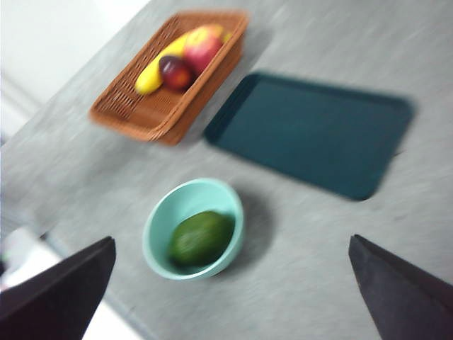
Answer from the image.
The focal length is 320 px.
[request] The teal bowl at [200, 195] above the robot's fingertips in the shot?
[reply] yes
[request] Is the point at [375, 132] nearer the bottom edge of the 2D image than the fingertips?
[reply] no
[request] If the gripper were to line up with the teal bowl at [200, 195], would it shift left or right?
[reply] left
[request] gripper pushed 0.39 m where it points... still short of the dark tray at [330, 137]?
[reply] no
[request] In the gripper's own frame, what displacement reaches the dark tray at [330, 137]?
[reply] 12.8 cm right, then 4.1 cm down, then 29.9 cm forward
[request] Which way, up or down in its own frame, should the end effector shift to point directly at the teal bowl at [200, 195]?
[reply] down
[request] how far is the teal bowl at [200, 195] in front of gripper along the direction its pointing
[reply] 26.0 cm
